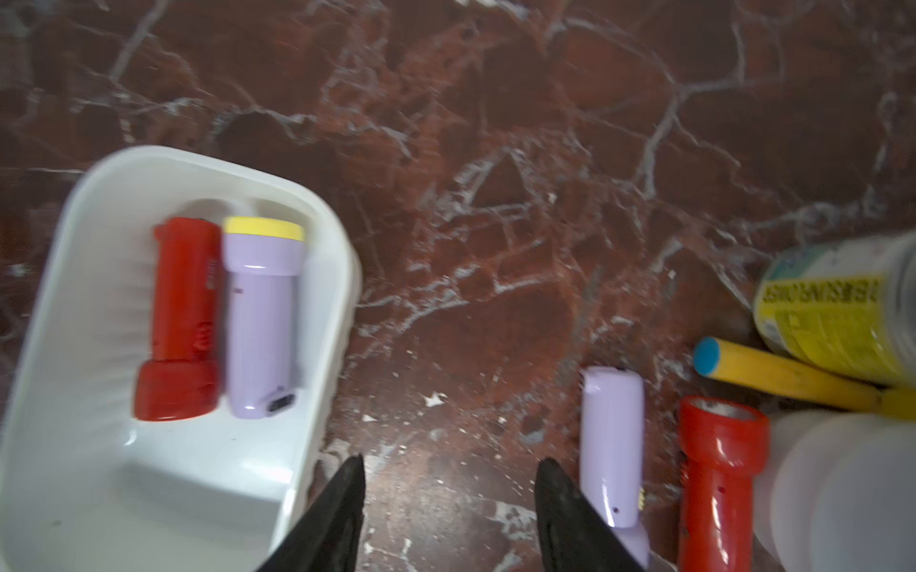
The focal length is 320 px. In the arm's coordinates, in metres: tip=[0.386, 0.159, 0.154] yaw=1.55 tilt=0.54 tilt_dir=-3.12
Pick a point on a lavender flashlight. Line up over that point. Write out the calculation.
Lavender flashlight: at (262, 243)
Going straight down, the gripper lands at: (453, 376)
Error right in the image ~ -0.121 m
Error up in the image ~ 0.084 m
Image right, in the arm's axes = (cos(yaw), sin(yaw)) = (cos(1.55), sin(1.55)) = (0.021, 1.000)
Image up, in the arm's axes = (-sin(yaw), cos(yaw)) = (-1.000, 0.021)
Move = error right * image right + error up * image up = -0.121 * (0.021, 1.000) + 0.084 * (-1.000, 0.021) = (-0.087, -0.119) m
New position = tip + move = (0.386, 0.159) + (-0.087, -0.119) = (0.299, 0.040) m
Distance to move = sqrt((-0.087)**2 + (-0.119)**2) = 0.147 m
Lined up before moving (within 0.02 m)? 0.147 >= 0.02, so no
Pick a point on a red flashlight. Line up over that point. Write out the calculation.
Red flashlight: at (176, 382)
Going straight down, the gripper lands at: (453, 376)
Error right in the image ~ -0.173 m
Error up in the image ~ 0.002 m
Image right, in the arm's axes = (cos(yaw), sin(yaw)) = (cos(1.55), sin(1.55)) = (0.021, 1.000)
Image up, in the arm's axes = (-sin(yaw), cos(yaw)) = (-1.000, 0.021)
Move = error right * image right + error up * image up = -0.173 * (0.021, 1.000) + 0.002 * (-1.000, 0.021) = (-0.006, -0.173) m
New position = tip + move = (0.386, 0.159) + (-0.006, -0.173) = (0.380, -0.014) m
Distance to move = sqrt((-0.006)**2 + (-0.173)**2) = 0.173 m
Lined up before moving (within 0.02 m)? 0.173 >= 0.02, so no
